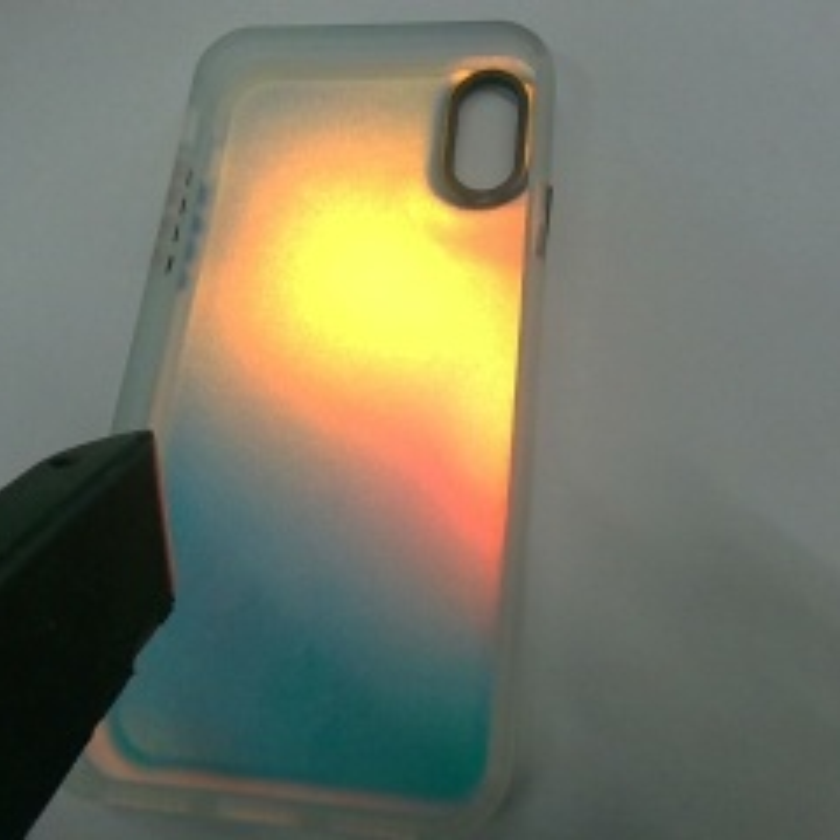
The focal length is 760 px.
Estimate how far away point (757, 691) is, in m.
0.119
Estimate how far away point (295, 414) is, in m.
0.139
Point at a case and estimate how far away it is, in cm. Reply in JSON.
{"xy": [355, 435], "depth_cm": 13.7}
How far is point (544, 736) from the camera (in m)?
0.119
